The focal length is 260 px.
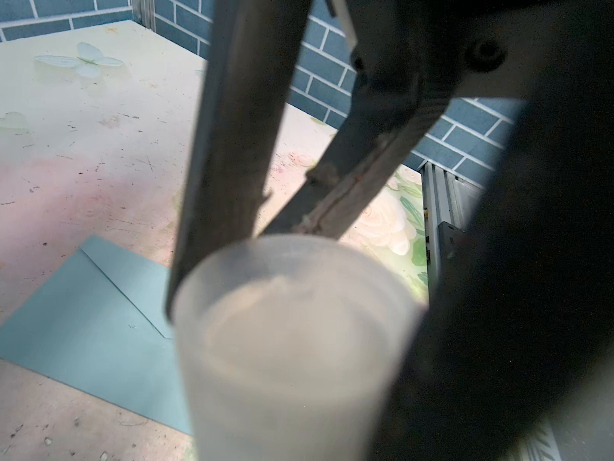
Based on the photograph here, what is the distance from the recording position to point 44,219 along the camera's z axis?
0.222 meters

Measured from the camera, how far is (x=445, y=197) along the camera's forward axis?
569 mm

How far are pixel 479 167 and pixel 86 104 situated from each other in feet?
2.461

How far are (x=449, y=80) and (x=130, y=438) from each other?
0.245 meters

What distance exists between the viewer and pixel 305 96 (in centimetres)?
63.2

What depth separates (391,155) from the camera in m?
0.066

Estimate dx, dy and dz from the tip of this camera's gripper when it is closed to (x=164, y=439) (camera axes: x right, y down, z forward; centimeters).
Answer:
(-9.0, 8.1, 7.4)

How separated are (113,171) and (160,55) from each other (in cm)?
32.4

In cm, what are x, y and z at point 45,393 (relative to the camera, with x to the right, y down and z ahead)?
(-18.2, 10.5, 15.0)

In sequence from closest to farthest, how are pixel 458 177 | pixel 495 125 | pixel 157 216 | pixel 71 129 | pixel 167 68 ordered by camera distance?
pixel 157 216 < pixel 71 129 < pixel 167 68 < pixel 495 125 < pixel 458 177

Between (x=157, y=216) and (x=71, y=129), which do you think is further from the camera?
(x=71, y=129)

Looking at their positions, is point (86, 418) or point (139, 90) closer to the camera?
point (86, 418)

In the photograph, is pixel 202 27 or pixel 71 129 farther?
pixel 202 27

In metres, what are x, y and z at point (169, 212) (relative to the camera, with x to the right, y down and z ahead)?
(-0.160, -0.018, 0.282)

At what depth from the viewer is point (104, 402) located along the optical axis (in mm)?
161

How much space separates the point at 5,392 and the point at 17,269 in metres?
0.094

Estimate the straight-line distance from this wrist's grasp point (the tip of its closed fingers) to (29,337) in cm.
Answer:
21.1

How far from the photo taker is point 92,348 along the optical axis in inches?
6.95

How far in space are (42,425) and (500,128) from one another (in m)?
0.775

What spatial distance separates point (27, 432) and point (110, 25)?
2.105 feet

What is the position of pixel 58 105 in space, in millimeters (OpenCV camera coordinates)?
(-327, -153, 315)

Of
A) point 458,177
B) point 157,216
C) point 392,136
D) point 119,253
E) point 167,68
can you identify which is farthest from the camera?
point 458,177

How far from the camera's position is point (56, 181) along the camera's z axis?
25.0 centimetres

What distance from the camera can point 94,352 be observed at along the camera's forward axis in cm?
17.6

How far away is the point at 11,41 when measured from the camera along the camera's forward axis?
360mm

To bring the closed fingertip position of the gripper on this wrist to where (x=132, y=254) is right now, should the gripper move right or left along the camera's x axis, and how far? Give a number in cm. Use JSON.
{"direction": "left", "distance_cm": 16.1}

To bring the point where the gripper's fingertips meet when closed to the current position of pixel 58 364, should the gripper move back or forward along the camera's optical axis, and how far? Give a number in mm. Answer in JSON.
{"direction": "forward", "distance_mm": 73}
